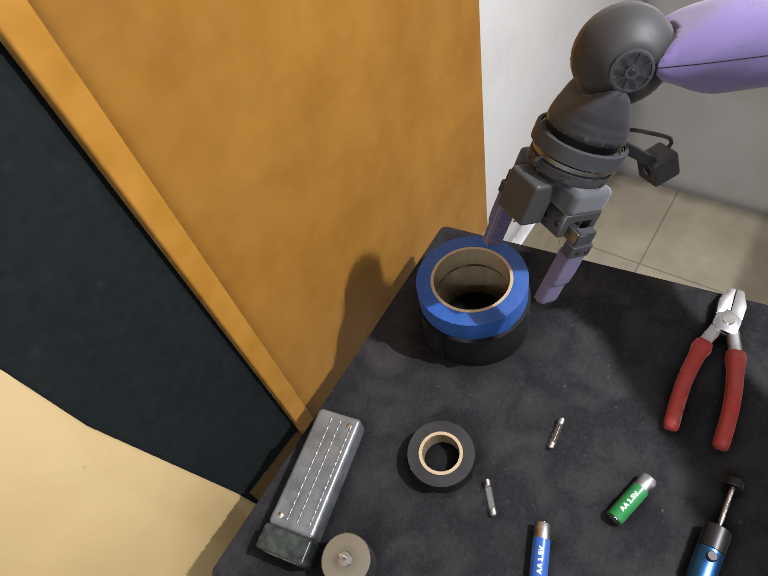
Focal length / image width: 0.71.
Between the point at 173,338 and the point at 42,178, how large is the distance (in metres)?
0.176

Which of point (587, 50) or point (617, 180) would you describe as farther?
point (617, 180)

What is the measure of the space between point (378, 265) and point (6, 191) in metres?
0.439

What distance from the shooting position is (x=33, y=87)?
0.309 metres

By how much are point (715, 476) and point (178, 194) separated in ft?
1.638

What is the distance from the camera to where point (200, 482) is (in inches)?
22.56

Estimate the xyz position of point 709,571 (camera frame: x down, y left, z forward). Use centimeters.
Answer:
(21.5, -24.7, 42.0)

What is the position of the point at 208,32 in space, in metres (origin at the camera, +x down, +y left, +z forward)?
(-0.175, 0.121, 0.380)

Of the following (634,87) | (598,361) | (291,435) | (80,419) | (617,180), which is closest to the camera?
(634,87)

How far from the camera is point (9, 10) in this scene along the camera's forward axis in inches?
10.94

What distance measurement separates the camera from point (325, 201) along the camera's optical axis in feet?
1.840

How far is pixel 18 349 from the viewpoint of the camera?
359mm

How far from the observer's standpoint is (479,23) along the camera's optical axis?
679 mm

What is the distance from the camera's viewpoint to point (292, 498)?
19.79 inches

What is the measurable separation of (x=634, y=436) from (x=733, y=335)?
0.144m

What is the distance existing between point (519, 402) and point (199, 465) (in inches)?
12.95

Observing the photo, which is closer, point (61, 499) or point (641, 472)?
point (61, 499)

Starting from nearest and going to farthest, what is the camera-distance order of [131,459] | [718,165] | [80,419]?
[80,419] < [131,459] < [718,165]

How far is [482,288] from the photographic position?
624mm

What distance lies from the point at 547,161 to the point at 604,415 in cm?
26.1

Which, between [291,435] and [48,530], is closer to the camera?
[48,530]

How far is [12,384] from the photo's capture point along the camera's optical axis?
0.363 m

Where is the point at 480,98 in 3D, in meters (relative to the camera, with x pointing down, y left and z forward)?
(-0.260, -0.133, 0.760)
